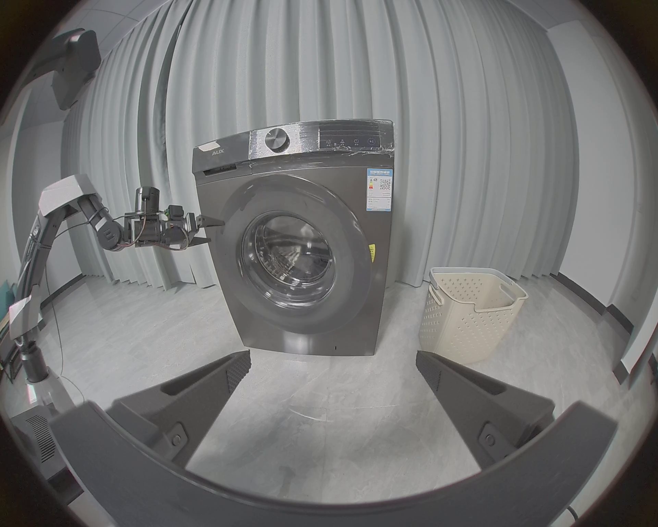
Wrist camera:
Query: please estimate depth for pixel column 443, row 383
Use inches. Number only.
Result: 2.7
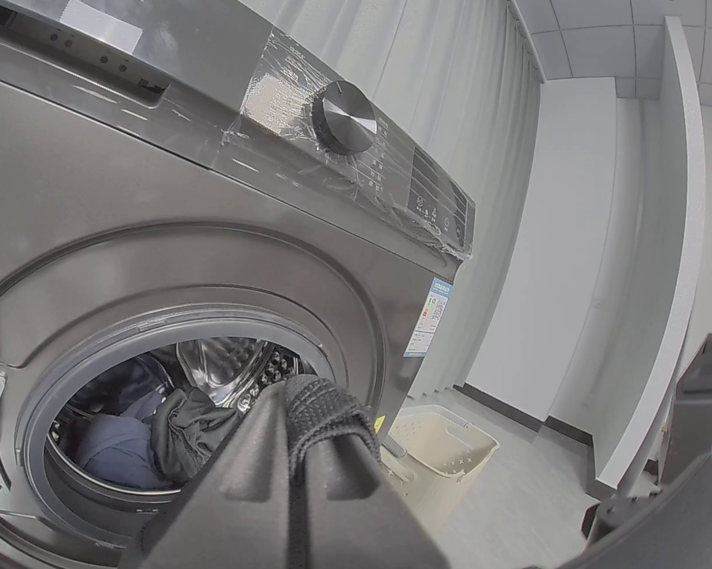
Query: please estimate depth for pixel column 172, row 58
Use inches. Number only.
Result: 4.5
